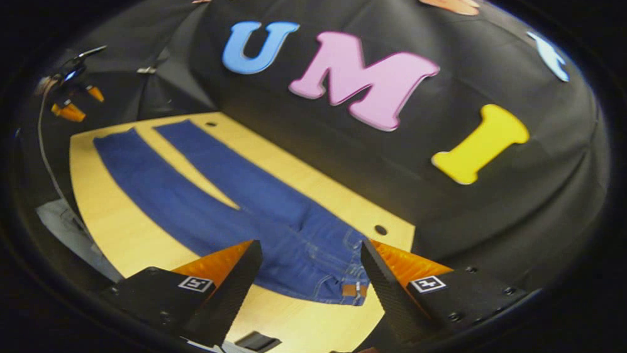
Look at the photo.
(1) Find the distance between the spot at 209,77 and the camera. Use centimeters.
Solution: about 64.3 cm
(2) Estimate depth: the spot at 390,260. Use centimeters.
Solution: about 10.7 cm
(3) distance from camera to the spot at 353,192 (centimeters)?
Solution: about 70.7 cm
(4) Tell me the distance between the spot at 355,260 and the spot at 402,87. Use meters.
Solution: about 0.545 m
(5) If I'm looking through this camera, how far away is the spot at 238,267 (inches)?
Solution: about 3.9 in
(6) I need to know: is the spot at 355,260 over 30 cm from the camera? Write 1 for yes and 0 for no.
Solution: 1
